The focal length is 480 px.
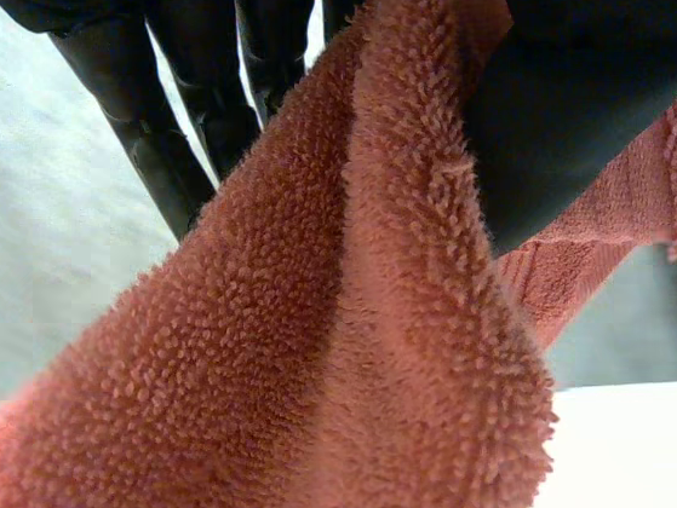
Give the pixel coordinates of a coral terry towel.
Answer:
[355,336]

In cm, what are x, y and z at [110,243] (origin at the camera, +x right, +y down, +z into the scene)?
(-28.7, -1.3, 60.1)

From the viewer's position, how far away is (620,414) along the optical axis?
0.601 m

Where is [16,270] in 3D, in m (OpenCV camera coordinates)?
(-0.364, 0.019, 0.537)

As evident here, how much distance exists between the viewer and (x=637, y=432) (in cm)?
54.5

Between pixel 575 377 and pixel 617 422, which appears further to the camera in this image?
pixel 575 377

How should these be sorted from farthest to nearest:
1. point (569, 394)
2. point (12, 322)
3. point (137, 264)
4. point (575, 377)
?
point (575, 377)
point (569, 394)
point (137, 264)
point (12, 322)

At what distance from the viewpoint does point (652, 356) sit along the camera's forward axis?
126.4 centimetres

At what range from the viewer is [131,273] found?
60.3 centimetres

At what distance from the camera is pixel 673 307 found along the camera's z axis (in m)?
1.419

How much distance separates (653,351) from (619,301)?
185 millimetres

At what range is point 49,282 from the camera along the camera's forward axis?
1.808ft

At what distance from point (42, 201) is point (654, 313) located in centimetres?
149.2

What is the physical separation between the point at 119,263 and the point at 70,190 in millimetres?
107

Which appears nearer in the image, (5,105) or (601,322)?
(5,105)

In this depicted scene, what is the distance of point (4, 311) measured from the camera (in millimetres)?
520

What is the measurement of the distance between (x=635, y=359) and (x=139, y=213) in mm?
1228

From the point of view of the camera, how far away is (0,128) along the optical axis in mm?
571
